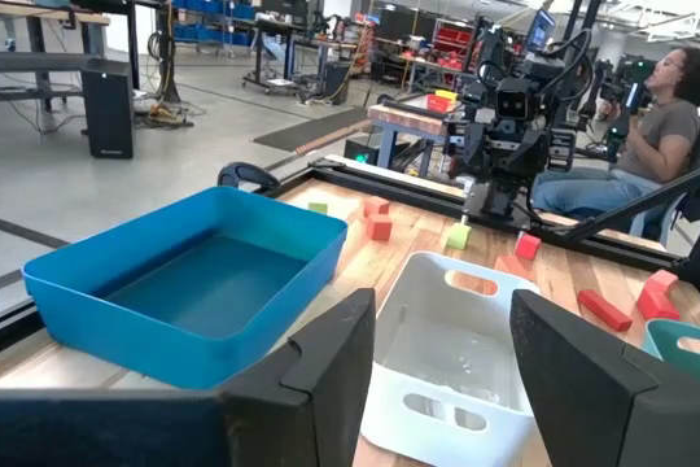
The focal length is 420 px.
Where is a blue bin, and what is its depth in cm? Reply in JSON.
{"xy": [174, 293], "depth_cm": 42.3}
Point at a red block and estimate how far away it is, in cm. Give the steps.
Location: (589, 299)
Edge pixels: (580, 292), (627, 328)
Apparent size = sqrt((627 - 580)^2 + (328 - 292)^2) = 59 px
Physical size ≈ 7.6 cm
Depth = focal length * physical size / apparent size = 420 * 7.6 / 59 = 54.1 cm
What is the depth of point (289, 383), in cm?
6.1
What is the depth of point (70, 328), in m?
0.323
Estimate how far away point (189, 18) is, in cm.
468.4
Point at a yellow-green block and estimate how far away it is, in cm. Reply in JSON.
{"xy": [459, 231], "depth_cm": 69.1}
